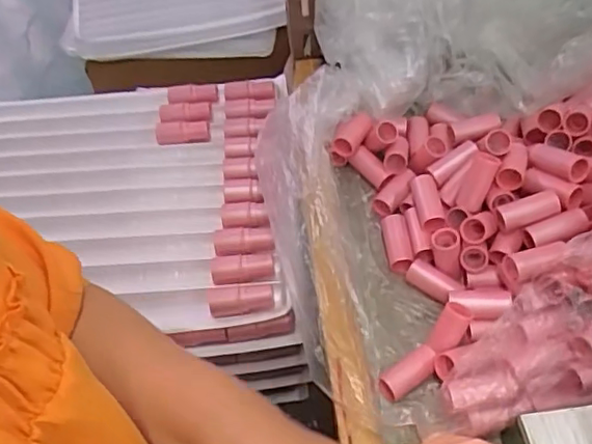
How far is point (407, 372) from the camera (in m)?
0.427
